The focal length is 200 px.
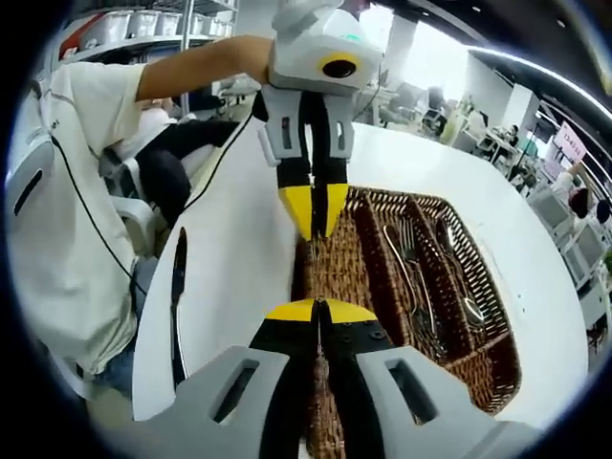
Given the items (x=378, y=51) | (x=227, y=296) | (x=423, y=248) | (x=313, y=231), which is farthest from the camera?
(x=423, y=248)

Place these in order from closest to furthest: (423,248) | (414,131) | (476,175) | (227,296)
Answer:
(227,296) → (423,248) → (476,175) → (414,131)

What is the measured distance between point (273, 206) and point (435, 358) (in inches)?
11.95

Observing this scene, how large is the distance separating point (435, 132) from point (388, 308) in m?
4.05

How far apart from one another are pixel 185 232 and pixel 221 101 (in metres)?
3.09

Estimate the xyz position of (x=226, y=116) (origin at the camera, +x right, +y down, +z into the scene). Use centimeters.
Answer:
(-117.8, -127.6, 226.2)

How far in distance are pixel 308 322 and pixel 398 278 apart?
0.20 m

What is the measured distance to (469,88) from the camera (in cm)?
283.1

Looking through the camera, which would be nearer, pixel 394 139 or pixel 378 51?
pixel 378 51

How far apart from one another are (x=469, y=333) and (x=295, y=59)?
0.29m

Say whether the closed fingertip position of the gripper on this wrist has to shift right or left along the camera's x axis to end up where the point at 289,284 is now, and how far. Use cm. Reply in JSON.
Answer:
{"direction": "left", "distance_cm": 4.2}

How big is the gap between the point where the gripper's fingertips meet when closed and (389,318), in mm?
94

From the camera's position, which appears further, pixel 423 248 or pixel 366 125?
pixel 366 125

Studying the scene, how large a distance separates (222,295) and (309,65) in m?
0.23

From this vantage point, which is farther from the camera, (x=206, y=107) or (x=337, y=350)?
(x=206, y=107)

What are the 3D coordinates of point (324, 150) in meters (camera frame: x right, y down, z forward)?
(0.007, -0.054, 0.168)

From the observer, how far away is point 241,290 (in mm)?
205

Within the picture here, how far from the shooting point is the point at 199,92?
6.959ft

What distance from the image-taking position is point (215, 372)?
0.04 m

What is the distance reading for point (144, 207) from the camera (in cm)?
41.7

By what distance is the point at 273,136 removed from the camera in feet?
0.47

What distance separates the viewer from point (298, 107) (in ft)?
0.48

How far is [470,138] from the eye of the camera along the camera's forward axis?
7.809 feet

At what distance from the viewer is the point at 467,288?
227mm

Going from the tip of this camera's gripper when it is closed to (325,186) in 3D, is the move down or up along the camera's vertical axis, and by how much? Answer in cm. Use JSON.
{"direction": "up", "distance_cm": 7.7}

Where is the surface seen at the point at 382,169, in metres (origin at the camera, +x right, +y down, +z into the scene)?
(0.154, -0.101, 0.445)

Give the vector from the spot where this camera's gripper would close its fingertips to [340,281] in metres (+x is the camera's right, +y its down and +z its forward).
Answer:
(0.017, 0.024, 0.099)
